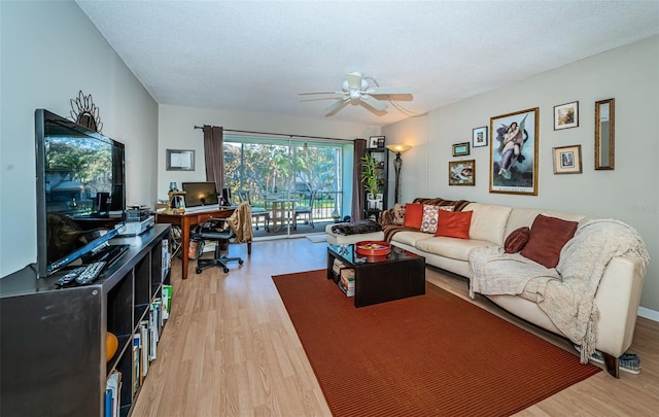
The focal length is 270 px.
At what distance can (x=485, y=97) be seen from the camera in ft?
12.4

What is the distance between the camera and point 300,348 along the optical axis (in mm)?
1870

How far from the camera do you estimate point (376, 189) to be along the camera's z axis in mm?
5465

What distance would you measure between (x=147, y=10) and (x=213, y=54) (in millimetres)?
709

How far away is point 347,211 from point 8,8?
5554 mm

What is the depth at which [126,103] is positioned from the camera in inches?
115

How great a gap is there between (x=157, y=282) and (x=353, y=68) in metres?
2.80

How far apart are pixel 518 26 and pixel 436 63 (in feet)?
2.60

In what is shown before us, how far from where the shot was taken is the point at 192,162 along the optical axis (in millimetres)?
4695

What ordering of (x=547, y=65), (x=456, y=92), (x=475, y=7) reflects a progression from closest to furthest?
(x=475, y=7) → (x=547, y=65) → (x=456, y=92)

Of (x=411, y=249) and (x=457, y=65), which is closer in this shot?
(x=457, y=65)

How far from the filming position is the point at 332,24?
214cm

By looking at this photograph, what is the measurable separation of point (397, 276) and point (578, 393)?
1.38 m

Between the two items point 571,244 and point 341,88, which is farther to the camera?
point 341,88

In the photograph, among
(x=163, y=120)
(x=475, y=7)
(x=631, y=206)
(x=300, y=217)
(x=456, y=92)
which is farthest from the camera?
(x=300, y=217)

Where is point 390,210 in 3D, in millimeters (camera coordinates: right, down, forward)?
(1061, 36, 4648)

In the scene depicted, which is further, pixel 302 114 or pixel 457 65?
pixel 302 114

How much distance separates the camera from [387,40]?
238cm

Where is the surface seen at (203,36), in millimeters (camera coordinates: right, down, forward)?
(-1107, -1509, 2355)

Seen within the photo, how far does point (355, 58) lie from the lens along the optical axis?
2719mm

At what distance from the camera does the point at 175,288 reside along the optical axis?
112 inches

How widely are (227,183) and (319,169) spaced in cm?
202

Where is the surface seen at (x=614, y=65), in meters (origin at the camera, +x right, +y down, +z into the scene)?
(2.70, -1.36, 2.54)
